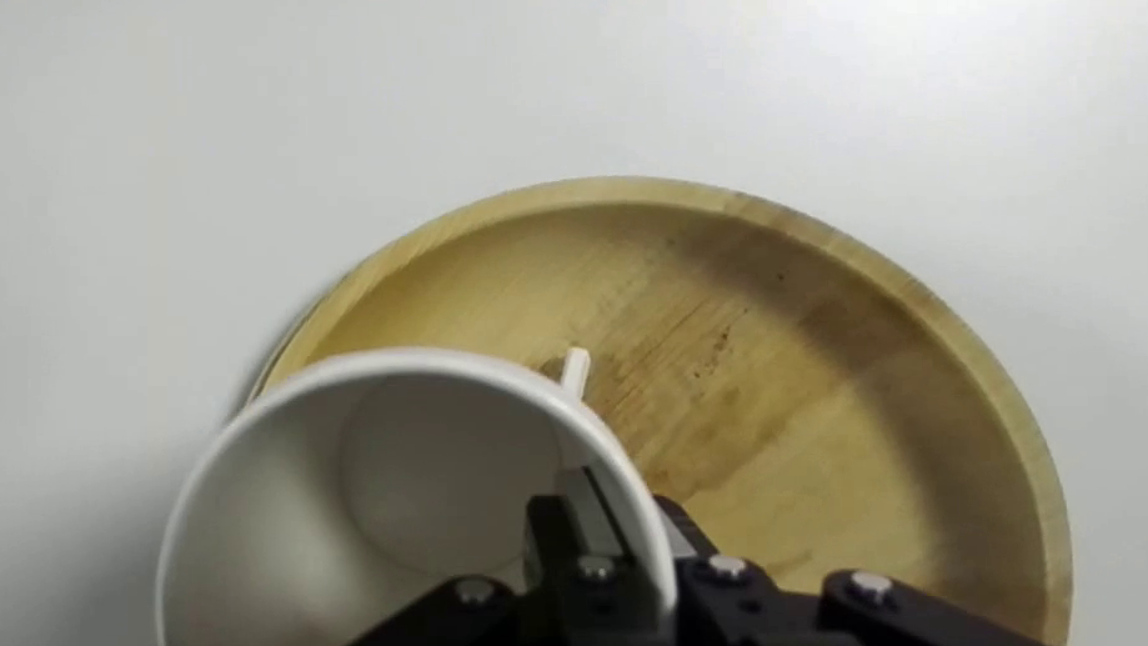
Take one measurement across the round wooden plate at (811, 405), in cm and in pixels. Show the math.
Actual size ≈ 20.5 cm
Opposite edges: (382, 250), (1060, 497)
Size in the image = √((1060 - 382)² + (497 - 250)²) = 722 px
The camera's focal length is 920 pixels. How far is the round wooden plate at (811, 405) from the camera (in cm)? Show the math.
Distance from the camera = focal length × actual size / size in the image = 920 × 20.5 / 722 = 26.1 cm
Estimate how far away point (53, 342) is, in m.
0.33
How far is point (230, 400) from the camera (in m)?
0.33
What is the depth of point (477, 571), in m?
0.23
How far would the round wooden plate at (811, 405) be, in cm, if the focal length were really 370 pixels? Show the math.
Distance from the camera = focal length × actual size / size in the image = 370 × 20.5 / 722 = 10.5 cm
